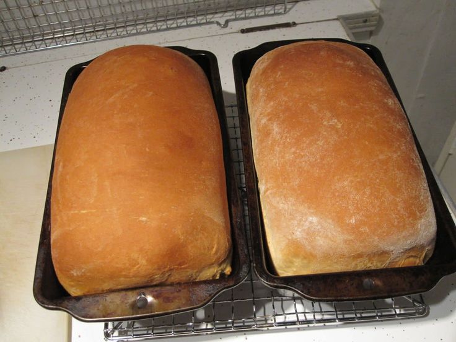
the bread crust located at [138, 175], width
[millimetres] 131 millimetres
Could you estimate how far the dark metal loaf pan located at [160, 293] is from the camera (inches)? 16.5 inches
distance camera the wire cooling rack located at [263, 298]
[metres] 0.491 metres
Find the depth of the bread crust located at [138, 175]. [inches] 17.6 inches
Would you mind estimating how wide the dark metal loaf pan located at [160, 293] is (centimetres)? 15.0 centimetres
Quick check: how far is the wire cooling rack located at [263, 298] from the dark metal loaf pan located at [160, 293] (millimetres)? 107 millimetres
